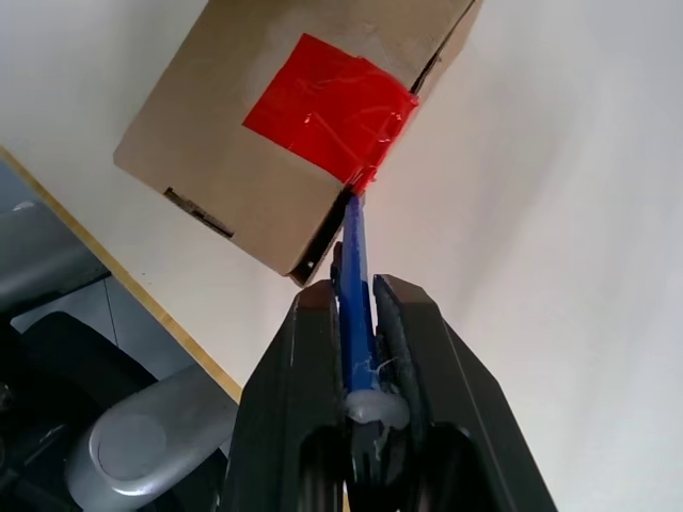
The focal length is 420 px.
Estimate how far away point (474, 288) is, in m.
0.22
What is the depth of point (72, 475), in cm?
33.4
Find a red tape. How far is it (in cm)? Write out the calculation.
Position in the image: (331, 107)
Edge pixels: (275, 75), (391, 144)
Size in pixels = √((391 − 275)² + (144 − 75)²) = 135 px
True size ≈ 5.0 cm
Depth = focal length × true size / size in pixels = 420 × 5.0 / 135 = 15.6 cm
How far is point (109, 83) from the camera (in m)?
0.24
